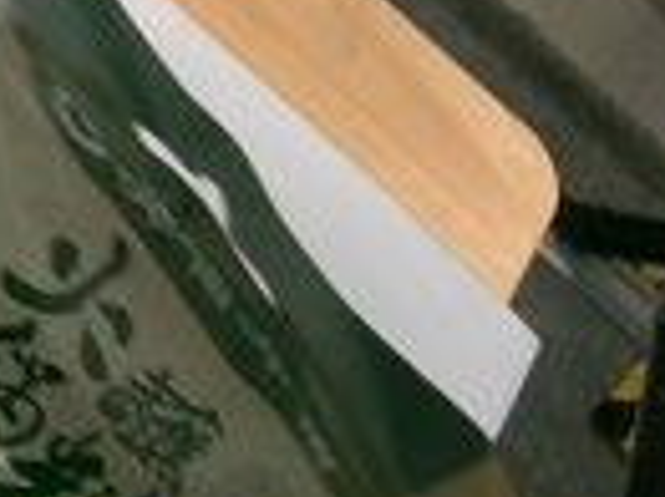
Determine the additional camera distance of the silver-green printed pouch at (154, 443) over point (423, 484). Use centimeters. 5.2
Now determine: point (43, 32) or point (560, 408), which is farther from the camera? point (560, 408)
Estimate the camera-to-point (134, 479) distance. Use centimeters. 17.6
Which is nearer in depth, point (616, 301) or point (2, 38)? point (2, 38)
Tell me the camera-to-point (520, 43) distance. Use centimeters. 141.7
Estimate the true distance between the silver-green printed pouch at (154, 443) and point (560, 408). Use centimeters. 108.6
